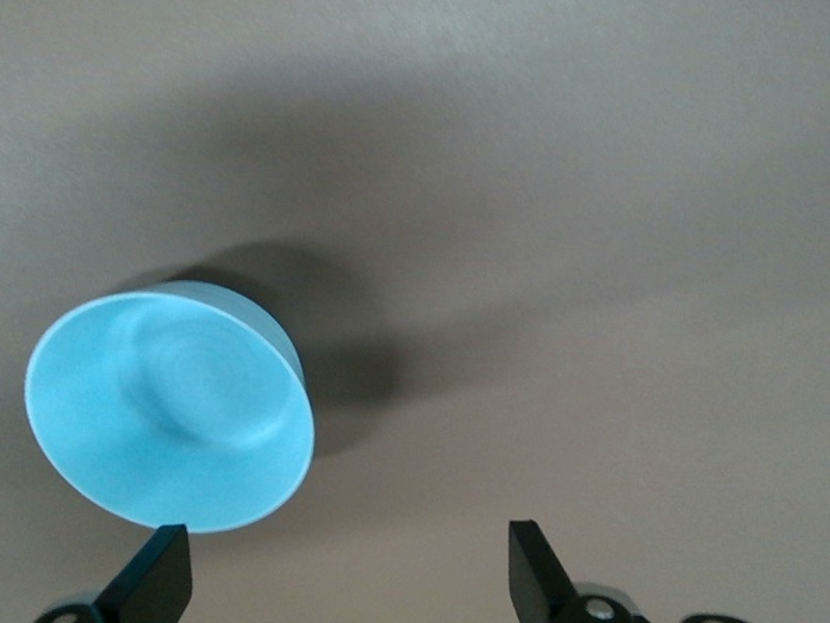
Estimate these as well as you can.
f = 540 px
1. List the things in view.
A light blue cup or bowl, two black gripper jaws and a plain grey surface.
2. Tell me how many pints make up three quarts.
Six pints
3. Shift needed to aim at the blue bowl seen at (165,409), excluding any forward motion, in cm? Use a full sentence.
For the TCP to aim directly at the blue bowl seen at (165,409), the required in-plane correction is 10.2 centimeters to the left and 0.8 centimeters up.
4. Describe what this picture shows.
A light blue, round, open container, like a cup or bowl, sits on a plain grey surface and casts soft shadows, with the two dark jaws of a gripper reaching in from the bottom edge.
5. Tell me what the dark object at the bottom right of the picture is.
It is one of the gripper's black jaws.
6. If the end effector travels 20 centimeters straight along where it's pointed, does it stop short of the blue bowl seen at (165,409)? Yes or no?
no
